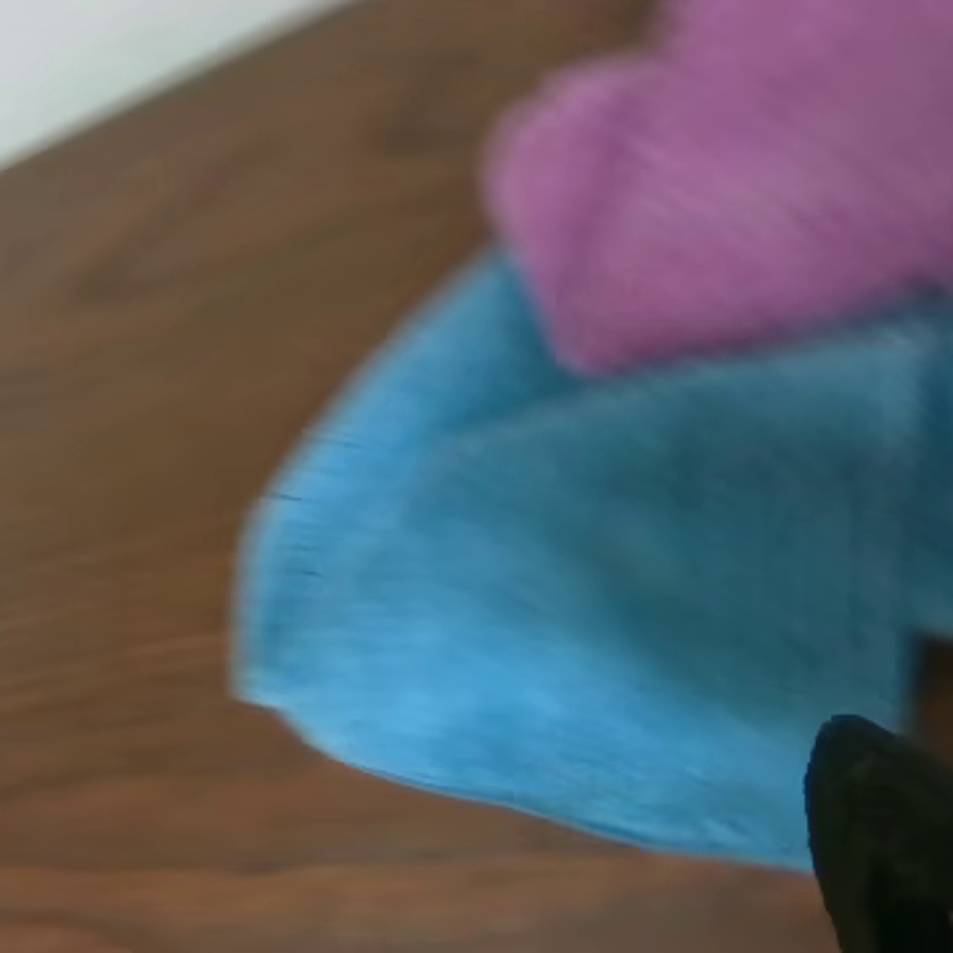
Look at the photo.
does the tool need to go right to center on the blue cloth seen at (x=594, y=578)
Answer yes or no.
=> Yes.
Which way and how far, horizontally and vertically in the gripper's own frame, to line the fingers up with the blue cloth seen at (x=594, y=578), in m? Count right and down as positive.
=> 0.047, 0.028
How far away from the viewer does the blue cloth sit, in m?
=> 0.188
